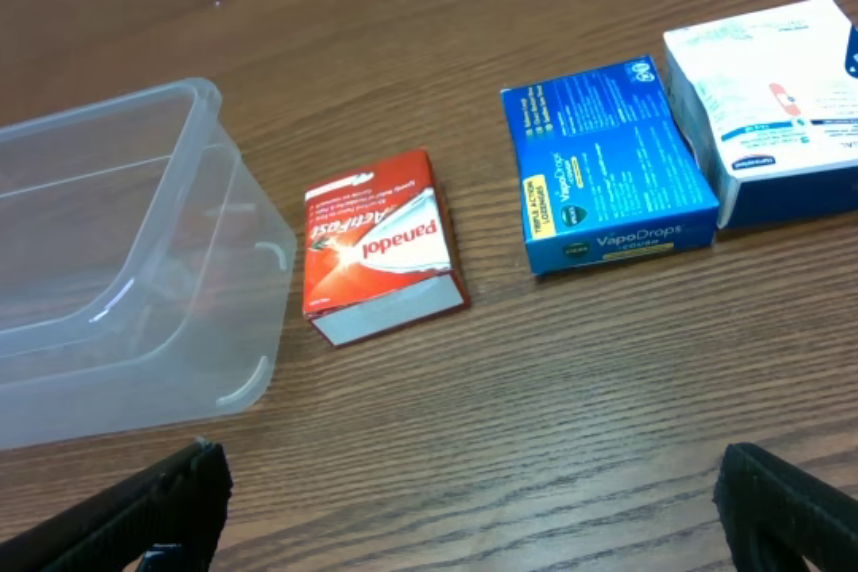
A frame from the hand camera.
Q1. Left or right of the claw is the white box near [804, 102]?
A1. Right

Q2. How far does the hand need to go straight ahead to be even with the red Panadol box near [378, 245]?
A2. 15.4 centimetres

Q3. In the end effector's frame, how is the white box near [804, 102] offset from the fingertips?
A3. Right by 14.1 centimetres / up by 5.1 centimetres / forward by 15.6 centimetres

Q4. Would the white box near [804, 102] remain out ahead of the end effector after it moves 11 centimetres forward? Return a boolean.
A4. True

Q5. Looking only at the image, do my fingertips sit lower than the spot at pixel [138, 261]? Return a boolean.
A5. True

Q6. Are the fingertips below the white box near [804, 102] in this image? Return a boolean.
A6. True

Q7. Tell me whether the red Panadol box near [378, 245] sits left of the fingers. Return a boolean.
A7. True

